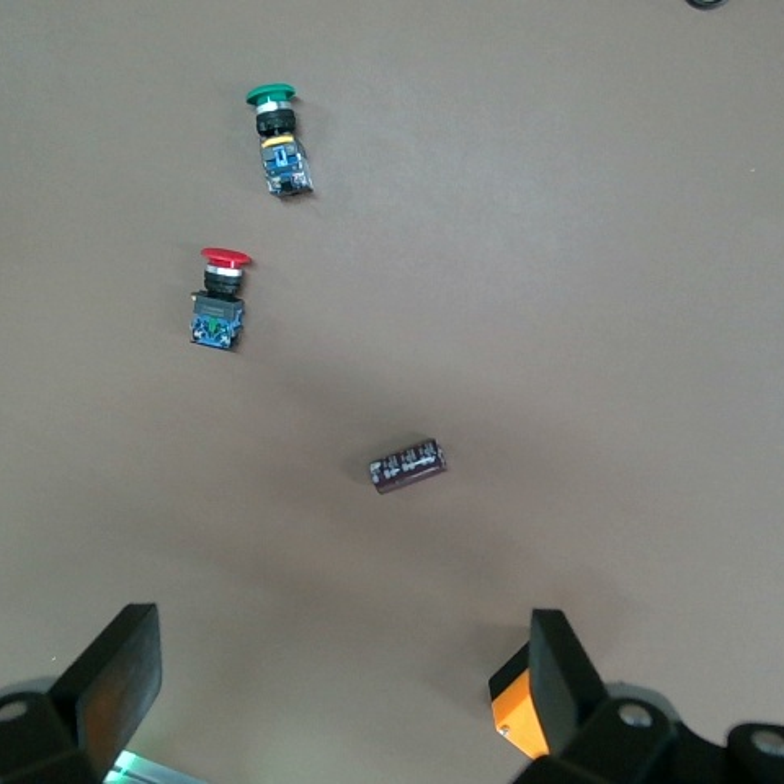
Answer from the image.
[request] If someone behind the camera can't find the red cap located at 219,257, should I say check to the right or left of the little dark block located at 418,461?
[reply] Left
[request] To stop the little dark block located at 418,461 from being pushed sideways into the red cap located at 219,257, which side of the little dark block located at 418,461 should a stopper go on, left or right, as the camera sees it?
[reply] Left
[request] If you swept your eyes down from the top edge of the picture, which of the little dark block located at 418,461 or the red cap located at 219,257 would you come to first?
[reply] The red cap
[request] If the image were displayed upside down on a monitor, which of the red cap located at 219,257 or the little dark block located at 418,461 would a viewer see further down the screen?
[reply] The red cap
